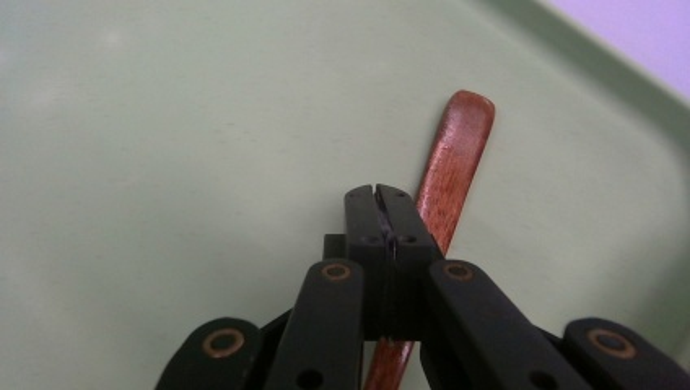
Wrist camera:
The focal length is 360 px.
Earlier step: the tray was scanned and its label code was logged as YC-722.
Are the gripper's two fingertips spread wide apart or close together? Close together
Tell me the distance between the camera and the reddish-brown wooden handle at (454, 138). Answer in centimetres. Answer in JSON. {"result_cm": 11.7}
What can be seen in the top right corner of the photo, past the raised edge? It is a plain pale purple area outside the tray.
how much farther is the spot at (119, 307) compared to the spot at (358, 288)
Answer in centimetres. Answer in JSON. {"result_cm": 4.7}
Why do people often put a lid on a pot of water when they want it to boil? A lid traps heat and steam, so the water boils sooner.
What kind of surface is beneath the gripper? A pale green tray
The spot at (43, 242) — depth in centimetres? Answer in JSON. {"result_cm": 11.6}
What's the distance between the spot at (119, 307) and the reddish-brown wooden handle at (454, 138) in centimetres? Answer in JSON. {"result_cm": 12.1}
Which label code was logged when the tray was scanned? The logged label code was YC-722.
